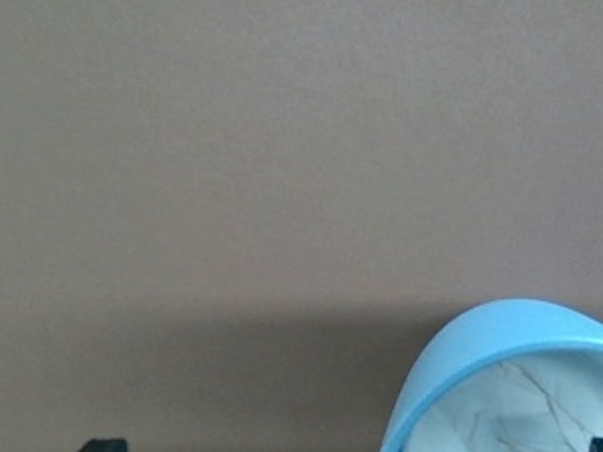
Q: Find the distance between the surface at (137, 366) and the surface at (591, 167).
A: 0.163 m.
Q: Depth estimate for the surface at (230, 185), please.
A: 0.261 m.
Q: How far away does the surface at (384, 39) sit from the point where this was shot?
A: 0.249 m.
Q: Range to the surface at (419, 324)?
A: 0.256 m.
